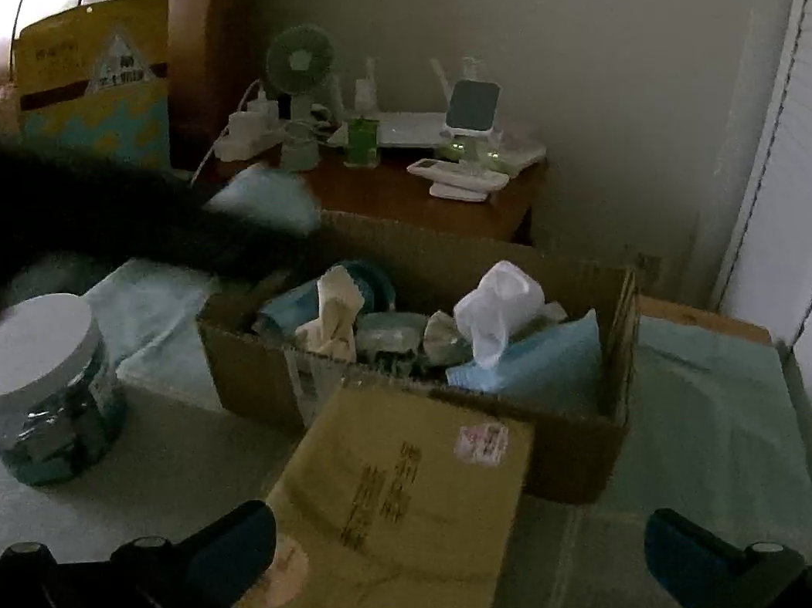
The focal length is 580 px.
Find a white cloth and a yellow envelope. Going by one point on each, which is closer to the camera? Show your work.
White cloth: pixel (502, 304), depth ≈ 29.8 cm
Yellow envelope: pixel (398, 520), depth ≈ 20.4 cm
Comparison: 20.4 < 29.8
Answer: yellow envelope
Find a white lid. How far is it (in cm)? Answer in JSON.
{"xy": [46, 381], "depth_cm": 23.7}
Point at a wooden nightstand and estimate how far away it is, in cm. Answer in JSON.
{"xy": [406, 196], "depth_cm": 70.7}
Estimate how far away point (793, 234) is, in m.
0.565
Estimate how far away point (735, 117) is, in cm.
75.7
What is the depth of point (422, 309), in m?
0.389
